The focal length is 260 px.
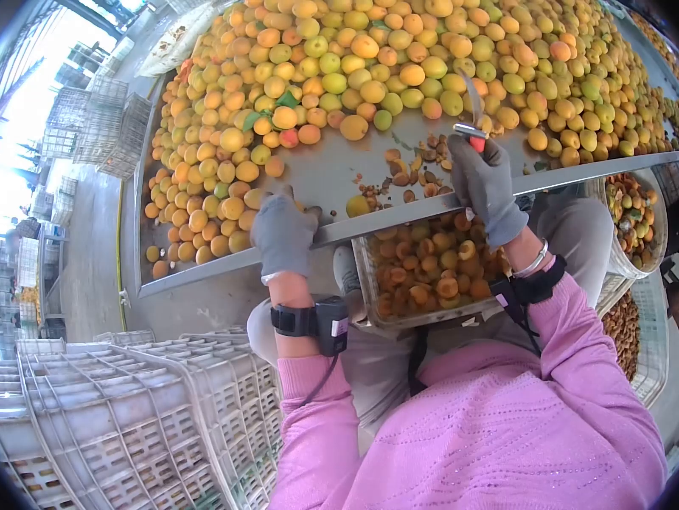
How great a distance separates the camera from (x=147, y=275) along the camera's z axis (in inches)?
20.54

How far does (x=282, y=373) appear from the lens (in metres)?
0.312

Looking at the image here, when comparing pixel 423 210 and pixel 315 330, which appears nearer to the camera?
pixel 315 330

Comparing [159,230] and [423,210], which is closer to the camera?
[423,210]

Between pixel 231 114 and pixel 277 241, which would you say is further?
pixel 231 114

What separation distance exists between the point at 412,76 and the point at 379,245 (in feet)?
1.232

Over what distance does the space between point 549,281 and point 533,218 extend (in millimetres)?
328

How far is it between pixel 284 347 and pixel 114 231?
1763 millimetres

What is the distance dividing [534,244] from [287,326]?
0.316m

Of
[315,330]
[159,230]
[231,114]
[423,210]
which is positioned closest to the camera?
[315,330]

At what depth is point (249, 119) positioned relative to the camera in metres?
0.426

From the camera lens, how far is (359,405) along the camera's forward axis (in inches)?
14.87

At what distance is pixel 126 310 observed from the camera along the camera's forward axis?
3.803ft

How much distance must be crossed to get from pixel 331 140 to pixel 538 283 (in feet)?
1.386

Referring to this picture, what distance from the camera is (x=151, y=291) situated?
0.479 meters

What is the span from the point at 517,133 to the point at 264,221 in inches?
17.97

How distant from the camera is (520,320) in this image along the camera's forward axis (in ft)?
0.966

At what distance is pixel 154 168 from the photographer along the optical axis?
0.563 m

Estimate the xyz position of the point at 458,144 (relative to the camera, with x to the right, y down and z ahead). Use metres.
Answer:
(0.134, -0.125, 0.254)

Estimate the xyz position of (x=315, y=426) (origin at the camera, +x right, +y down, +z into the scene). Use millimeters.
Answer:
(-27, 193, 247)

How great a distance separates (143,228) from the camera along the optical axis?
527mm

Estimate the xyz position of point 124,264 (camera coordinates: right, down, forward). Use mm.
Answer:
(-1359, 56, 1226)

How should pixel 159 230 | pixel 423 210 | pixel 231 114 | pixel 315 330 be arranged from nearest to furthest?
pixel 315 330 < pixel 423 210 < pixel 231 114 < pixel 159 230
